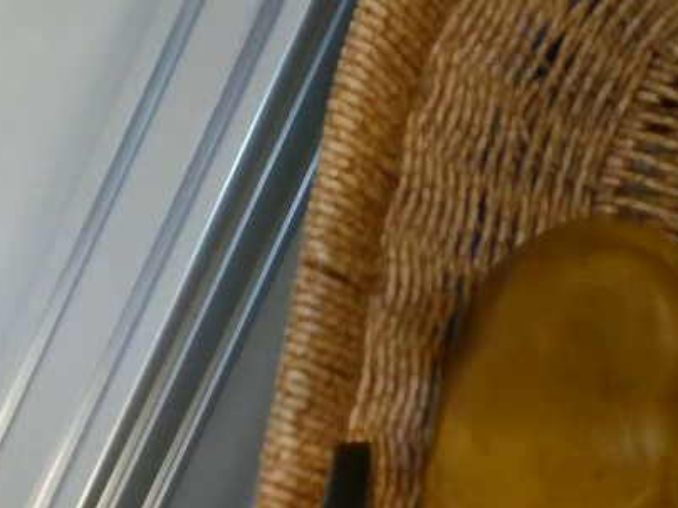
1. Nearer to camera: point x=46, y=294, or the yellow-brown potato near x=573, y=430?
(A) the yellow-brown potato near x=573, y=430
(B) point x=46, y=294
A
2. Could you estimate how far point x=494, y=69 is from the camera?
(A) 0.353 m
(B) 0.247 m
B
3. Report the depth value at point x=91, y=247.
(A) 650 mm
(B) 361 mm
B
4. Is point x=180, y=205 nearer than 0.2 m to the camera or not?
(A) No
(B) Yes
A
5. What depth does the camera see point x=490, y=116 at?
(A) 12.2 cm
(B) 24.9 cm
B
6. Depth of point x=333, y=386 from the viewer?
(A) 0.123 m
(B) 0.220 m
B
